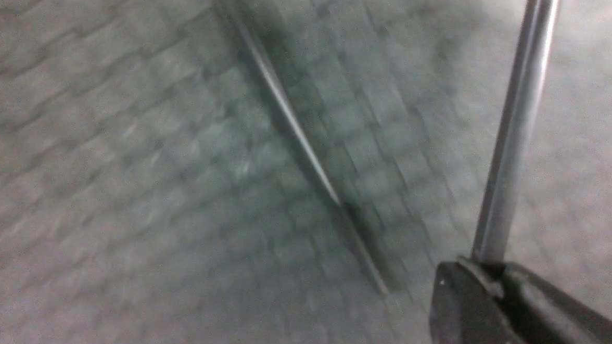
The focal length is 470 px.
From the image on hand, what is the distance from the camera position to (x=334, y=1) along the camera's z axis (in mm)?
116

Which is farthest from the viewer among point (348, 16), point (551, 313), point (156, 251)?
point (156, 251)

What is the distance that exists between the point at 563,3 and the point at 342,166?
7.0cm

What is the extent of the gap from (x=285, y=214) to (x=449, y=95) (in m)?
0.06

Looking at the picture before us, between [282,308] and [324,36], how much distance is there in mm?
86

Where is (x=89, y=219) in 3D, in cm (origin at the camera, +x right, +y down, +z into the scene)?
(-6.3, 1.4, 13.8)

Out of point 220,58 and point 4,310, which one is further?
point 4,310

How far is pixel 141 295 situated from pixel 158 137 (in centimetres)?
5.3

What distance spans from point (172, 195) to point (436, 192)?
7.8 centimetres

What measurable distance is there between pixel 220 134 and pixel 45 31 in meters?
0.05

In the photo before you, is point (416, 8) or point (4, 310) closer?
point (416, 8)

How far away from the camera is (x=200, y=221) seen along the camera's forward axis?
0.14 m

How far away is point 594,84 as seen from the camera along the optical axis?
0.417 feet

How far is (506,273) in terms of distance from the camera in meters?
0.10

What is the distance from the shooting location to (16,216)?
0.450 ft

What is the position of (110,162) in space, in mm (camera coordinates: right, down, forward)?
(-55, -3, 132)

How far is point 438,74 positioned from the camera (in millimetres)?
125

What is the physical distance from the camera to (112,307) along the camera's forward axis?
0.15m

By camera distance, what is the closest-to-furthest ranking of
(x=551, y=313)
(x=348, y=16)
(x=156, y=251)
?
(x=551, y=313) → (x=348, y=16) → (x=156, y=251)

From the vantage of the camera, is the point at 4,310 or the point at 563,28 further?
the point at 4,310

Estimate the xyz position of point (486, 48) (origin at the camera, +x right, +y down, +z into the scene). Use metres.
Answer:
(0.047, -0.032, 0.123)

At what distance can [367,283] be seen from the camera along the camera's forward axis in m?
0.15

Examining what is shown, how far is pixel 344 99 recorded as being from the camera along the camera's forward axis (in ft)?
0.42
